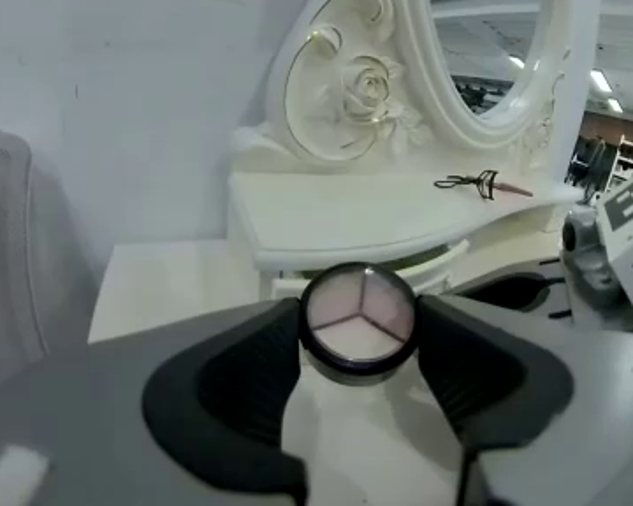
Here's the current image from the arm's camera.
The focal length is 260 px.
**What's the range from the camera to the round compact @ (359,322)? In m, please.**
about 0.119 m

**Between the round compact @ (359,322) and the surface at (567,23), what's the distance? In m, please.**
about 0.737 m

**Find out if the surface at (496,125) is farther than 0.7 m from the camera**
no

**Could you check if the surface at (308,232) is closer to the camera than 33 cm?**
yes

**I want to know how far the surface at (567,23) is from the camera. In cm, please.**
about 26.9 cm

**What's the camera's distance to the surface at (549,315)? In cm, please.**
about 10.9 cm

